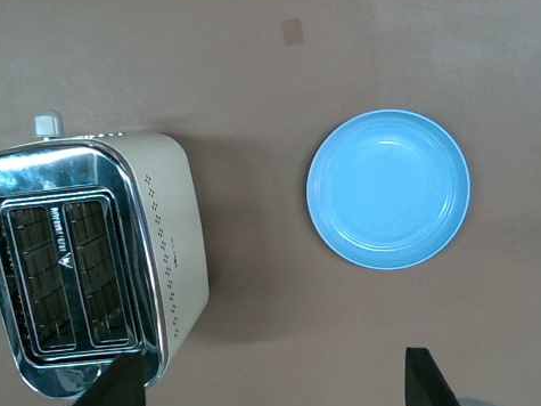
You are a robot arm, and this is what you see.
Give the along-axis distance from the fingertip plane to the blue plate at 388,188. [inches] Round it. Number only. 16
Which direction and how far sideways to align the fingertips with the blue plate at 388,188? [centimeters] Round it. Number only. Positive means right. +11
